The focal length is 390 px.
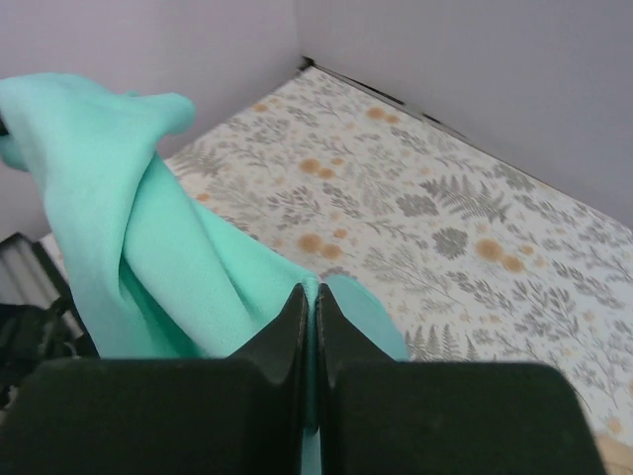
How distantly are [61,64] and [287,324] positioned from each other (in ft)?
2.40

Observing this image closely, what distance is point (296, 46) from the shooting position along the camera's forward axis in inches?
37.78

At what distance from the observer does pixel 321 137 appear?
0.80 meters

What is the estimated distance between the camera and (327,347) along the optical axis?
8.5 cm

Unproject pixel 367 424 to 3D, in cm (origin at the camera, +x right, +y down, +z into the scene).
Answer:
(0.4, 1.5, 3.1)

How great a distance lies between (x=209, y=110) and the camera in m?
0.87

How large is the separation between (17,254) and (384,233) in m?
0.66

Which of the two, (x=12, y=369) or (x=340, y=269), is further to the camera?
(x=340, y=269)

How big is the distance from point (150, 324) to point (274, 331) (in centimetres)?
12.6

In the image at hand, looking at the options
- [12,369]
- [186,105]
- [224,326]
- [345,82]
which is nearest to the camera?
[224,326]

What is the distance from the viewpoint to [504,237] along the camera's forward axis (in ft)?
2.05

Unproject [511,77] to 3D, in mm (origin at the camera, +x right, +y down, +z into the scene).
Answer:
(321, -270, 633)

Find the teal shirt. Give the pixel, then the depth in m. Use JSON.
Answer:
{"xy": [129, 247], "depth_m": 0.188}

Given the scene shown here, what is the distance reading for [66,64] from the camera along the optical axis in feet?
2.06

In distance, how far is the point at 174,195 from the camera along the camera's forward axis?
20.6 centimetres

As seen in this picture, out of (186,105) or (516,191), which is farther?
(516,191)

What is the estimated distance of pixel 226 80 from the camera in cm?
86.7

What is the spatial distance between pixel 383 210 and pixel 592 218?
340 mm
